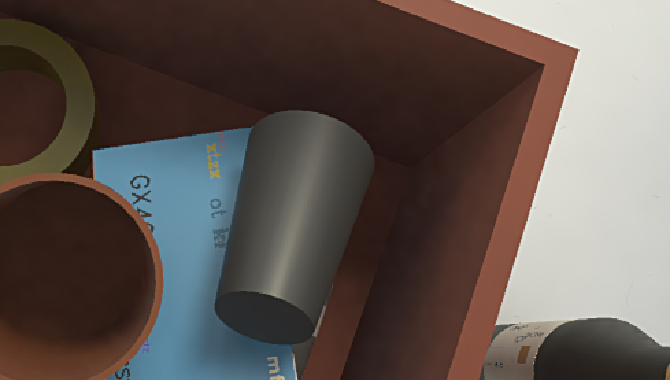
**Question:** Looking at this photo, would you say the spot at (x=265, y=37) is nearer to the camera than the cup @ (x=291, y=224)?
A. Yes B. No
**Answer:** B.

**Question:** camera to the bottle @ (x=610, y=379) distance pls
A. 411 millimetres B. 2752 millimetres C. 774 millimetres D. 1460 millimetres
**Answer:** A.

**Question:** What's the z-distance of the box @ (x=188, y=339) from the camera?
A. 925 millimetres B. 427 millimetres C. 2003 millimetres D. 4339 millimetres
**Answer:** B.

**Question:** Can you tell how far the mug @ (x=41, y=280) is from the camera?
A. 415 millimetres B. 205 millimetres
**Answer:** A.

